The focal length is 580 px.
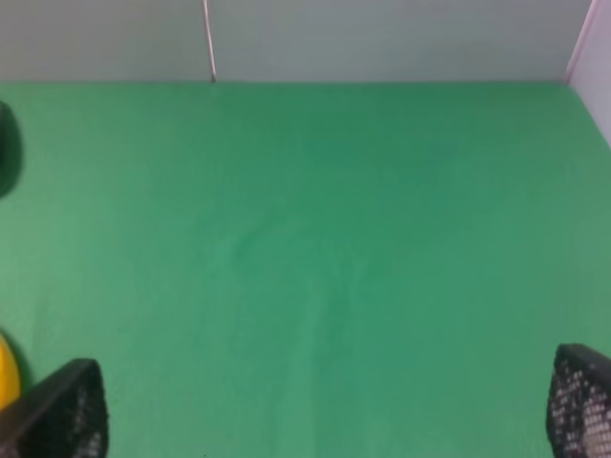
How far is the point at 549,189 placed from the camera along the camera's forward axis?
54.7 centimetres

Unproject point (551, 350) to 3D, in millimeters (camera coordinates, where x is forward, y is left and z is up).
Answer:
(424, -176, -87)

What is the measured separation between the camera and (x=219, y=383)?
0.400 meters

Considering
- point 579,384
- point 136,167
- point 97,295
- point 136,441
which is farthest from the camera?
point 136,167

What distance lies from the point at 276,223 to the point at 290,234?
18mm

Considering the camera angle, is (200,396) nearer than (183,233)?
Yes

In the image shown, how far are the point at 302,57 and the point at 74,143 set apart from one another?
0.839ft

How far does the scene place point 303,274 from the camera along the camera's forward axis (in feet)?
1.535

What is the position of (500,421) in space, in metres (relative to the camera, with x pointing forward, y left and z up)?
(0.385, -0.127, -0.125)

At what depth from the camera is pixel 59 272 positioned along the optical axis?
0.462 meters

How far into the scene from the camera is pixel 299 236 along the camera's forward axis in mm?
497

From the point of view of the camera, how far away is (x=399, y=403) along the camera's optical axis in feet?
1.287

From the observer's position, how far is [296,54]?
2.105 feet

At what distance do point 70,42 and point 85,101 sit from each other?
2.53 inches

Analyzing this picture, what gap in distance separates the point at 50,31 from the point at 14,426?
0.621 m

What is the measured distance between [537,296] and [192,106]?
39.2 centimetres

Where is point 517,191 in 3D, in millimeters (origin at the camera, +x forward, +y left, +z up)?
(545, -196, 37)

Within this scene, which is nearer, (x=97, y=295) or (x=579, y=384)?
(x=579, y=384)

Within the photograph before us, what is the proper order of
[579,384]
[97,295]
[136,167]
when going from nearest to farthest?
[579,384], [97,295], [136,167]

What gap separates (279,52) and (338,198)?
0.677 feet

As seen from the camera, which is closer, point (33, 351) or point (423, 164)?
point (33, 351)

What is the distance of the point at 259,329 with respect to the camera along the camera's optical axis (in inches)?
16.95

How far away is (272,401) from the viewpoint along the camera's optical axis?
39.2 centimetres
